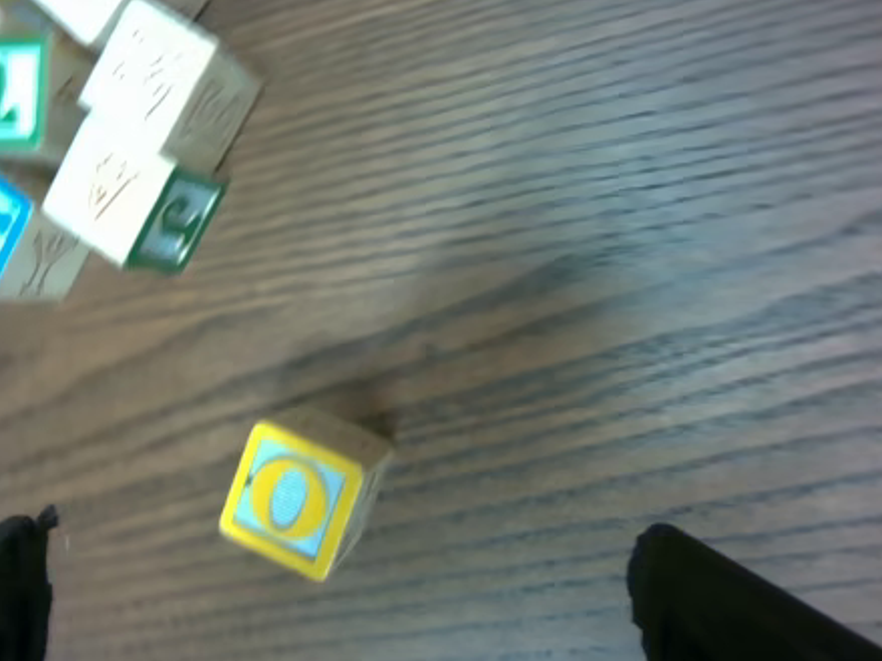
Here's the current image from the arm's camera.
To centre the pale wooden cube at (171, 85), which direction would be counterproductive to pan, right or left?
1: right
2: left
1
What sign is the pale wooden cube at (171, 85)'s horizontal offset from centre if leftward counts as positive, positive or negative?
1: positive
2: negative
1
